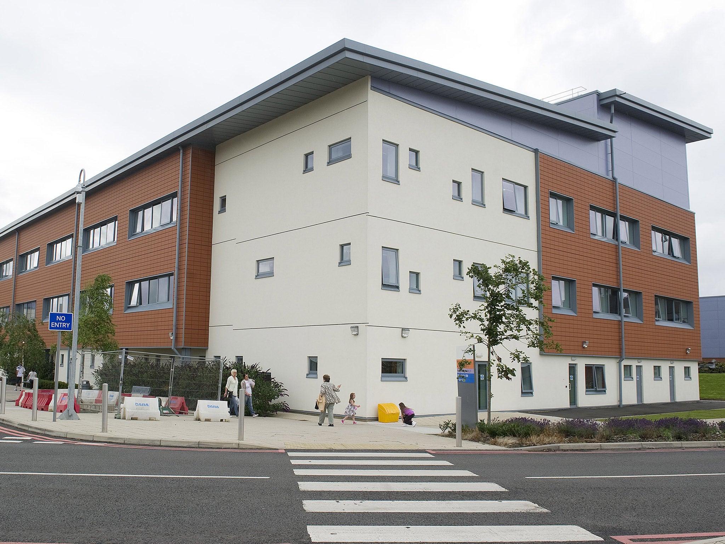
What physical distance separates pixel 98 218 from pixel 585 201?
84.6 feet

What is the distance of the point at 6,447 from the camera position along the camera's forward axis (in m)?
12.9

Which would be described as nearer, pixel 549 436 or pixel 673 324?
pixel 549 436

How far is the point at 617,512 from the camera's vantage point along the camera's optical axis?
776 centimetres

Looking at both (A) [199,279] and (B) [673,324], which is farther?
(B) [673,324]

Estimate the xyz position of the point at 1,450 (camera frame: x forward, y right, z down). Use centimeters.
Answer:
(1226, -682, 338)

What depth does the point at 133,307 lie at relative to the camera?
31969mm

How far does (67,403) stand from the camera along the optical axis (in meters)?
19.7

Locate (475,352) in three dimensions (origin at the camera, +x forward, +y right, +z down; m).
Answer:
(25.05, 4.38, 3.11)

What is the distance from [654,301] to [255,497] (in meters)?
32.2

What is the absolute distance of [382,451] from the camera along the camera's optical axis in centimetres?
1392

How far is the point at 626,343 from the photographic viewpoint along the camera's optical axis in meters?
32.4

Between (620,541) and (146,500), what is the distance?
533 cm

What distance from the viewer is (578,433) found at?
1557cm

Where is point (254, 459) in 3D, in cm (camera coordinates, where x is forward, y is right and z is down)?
(1195, -199, 345)

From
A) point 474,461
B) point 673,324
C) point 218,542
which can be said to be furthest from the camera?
point 673,324

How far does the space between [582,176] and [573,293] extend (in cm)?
560

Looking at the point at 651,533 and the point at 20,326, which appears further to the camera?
the point at 20,326

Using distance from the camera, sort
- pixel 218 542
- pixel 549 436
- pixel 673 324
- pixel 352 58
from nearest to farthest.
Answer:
1. pixel 218 542
2. pixel 549 436
3. pixel 352 58
4. pixel 673 324

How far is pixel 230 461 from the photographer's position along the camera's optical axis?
37.6 feet

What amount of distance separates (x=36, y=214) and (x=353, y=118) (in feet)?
101

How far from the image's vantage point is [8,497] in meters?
7.75

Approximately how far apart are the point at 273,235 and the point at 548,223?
39.6 ft
